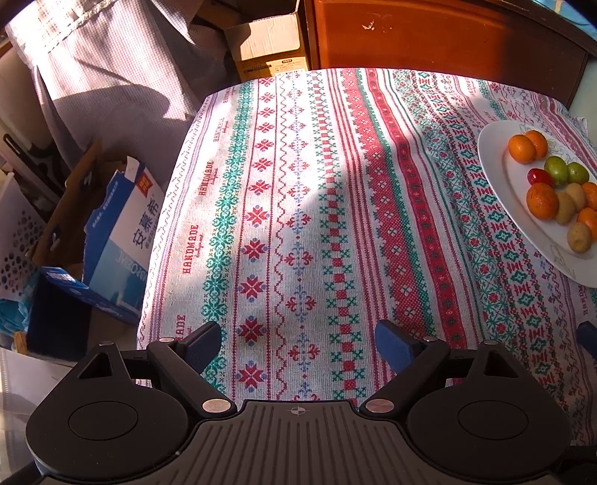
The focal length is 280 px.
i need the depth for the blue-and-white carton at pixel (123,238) 379 millimeters
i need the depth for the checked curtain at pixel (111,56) 270 millimeters
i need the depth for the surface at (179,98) 377 millimeters
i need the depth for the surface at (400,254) 182 millimeters
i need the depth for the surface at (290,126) 259 millimeters
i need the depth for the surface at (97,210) 312 millimeters
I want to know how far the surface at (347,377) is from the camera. 148 millimeters
